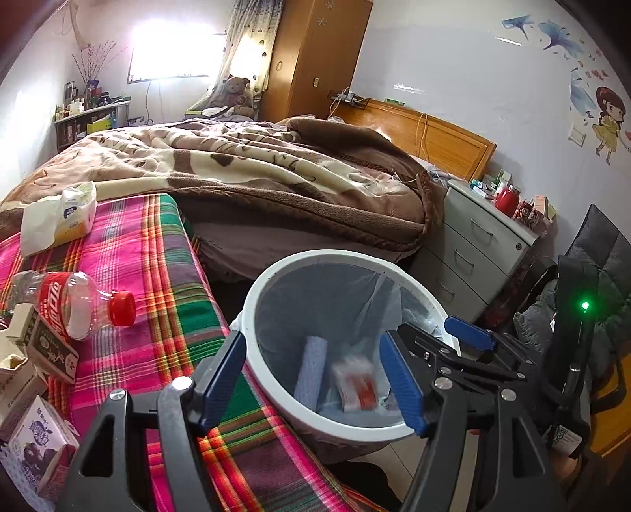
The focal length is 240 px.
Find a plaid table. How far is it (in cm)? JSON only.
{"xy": [158, 268], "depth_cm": 23.3}
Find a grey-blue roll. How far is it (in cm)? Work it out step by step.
Pixel: (314, 366)
Endpoints: (299, 370), (323, 375)
Size in the image = √((323 − 299)² + (375 − 370)²) = 25 px
Actual size ≈ 3.1 cm
Distance = focal length × actual size ÷ size in the image = 240 × 3.1 ÷ 25 = 29.8 cm
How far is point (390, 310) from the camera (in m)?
0.336
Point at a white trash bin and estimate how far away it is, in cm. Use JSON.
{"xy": [252, 299], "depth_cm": 23.2}
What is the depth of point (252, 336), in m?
0.200
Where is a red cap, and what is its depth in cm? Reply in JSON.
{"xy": [123, 309], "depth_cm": 14.9}
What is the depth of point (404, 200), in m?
0.758
